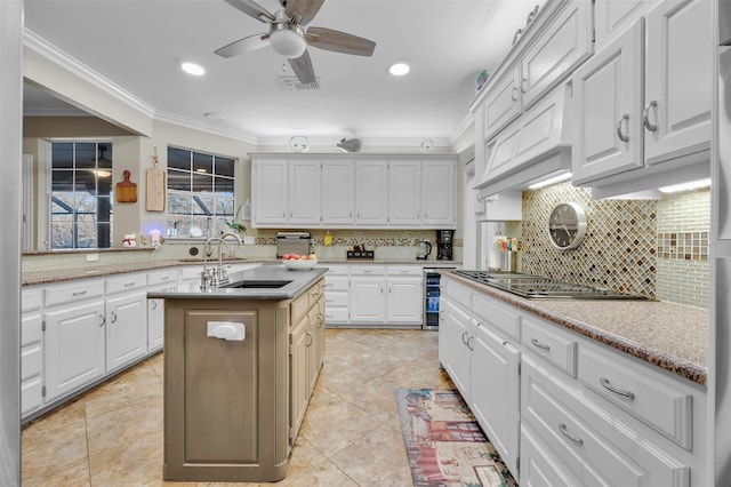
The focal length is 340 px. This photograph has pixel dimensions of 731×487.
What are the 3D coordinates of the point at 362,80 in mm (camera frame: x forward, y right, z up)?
(3434, -29, 1644)

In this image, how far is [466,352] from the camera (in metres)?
2.31

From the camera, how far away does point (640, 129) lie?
1.19 m

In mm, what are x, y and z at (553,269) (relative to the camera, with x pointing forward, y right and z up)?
(2418, 1337, -183)

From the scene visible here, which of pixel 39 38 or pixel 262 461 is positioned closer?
pixel 262 461

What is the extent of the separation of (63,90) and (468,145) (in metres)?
4.31

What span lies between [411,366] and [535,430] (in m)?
1.90

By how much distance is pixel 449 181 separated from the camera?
489 cm

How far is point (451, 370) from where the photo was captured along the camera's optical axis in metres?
2.71

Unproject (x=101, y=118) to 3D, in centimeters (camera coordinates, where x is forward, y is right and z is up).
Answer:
(384, -299, 141)

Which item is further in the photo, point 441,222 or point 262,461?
point 441,222

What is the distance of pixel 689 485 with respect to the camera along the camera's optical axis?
2.56 ft

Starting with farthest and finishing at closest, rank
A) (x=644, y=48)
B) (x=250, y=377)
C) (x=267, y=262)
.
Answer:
(x=267, y=262) → (x=250, y=377) → (x=644, y=48)

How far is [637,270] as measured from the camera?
5.51ft

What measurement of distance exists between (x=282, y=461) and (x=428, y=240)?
12.9 ft

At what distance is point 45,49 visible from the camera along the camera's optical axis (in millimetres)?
2824

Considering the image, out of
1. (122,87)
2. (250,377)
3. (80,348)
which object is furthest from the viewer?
(122,87)

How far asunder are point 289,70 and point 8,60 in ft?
10.3

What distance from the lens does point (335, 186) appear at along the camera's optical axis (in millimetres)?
4945

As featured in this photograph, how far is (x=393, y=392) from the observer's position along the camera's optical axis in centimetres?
269

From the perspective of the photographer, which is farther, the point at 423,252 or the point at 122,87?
the point at 423,252

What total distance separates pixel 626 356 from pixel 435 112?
3838mm

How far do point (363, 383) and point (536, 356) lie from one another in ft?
5.70
